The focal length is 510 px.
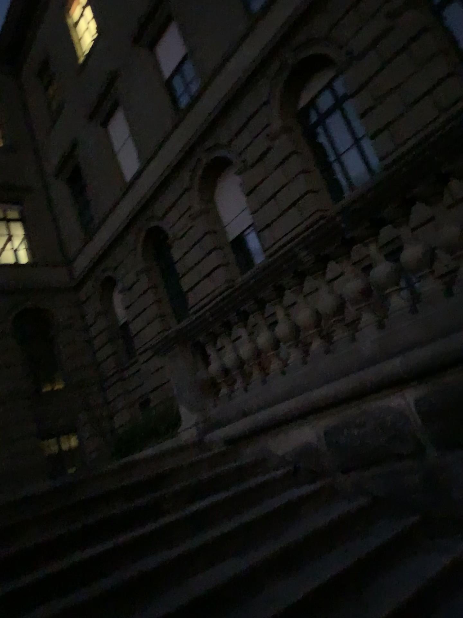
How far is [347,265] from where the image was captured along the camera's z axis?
3717 millimetres

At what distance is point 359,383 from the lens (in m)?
3.39

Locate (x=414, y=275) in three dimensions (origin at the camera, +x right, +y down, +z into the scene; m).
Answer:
(1.19, -0.18, 3.31)

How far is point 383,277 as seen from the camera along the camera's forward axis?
350cm

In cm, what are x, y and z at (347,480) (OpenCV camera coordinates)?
(80, 122, 351)

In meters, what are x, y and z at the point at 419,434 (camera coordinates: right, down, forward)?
(1.16, 0.81, 3.13)

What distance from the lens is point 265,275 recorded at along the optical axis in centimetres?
425

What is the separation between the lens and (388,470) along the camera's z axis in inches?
130

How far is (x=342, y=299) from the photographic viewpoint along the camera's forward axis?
12.5ft

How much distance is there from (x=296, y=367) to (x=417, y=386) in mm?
1185

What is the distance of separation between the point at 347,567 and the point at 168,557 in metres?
0.97

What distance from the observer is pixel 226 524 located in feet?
10.3

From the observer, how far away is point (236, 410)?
466 centimetres

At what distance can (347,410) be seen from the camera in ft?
11.8
